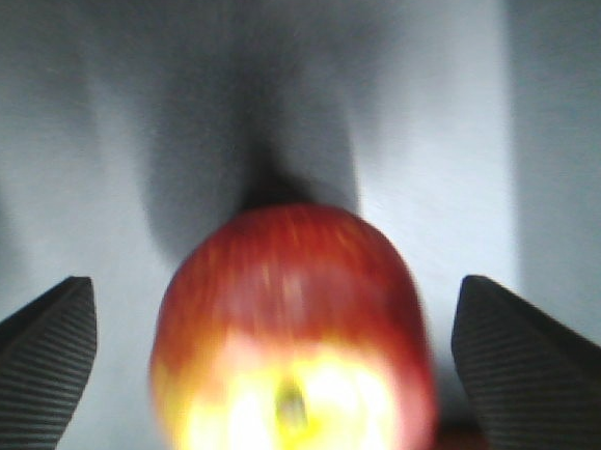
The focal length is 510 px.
Give the lateral move that would center the gripper on the red apple. Report lengths in cm.
Answer: right: 0.1 centimeters
